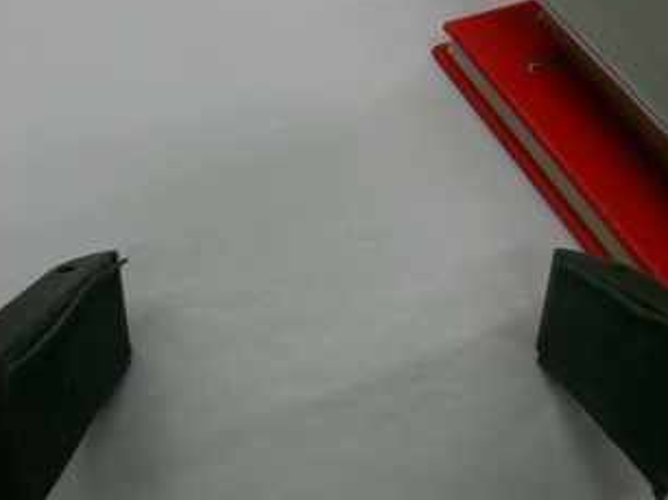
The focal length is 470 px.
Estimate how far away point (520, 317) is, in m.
0.102
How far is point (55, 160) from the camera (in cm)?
12.0
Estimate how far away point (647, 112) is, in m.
0.096
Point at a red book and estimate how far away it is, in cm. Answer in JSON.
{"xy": [599, 162], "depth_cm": 10.8}
